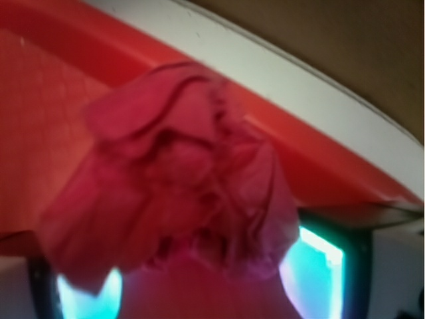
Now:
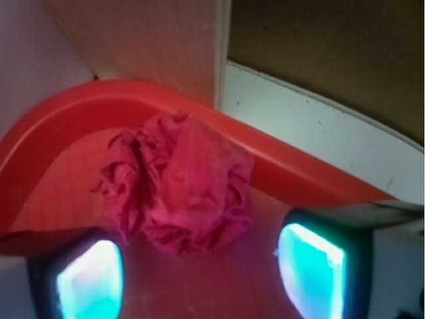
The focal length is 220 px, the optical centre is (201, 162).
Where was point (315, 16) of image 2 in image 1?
out of view
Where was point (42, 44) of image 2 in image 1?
out of view
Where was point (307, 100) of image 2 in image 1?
[190, 13]
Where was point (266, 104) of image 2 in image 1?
[143, 12]
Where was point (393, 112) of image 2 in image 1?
[275, 24]
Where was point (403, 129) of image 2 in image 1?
[289, 47]
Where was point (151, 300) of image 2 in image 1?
out of view
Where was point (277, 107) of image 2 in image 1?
[155, 16]
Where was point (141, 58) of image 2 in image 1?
out of view
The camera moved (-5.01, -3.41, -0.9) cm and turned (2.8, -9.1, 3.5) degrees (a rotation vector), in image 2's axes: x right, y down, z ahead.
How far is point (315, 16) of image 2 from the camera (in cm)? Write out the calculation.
Match in image 1: out of view, so can't triangulate
Estimated depth ≈ 8.1 cm
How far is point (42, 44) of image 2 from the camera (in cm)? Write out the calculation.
Match in image 1: out of view, so can't triangulate
Estimated depth ≈ 9.5 cm
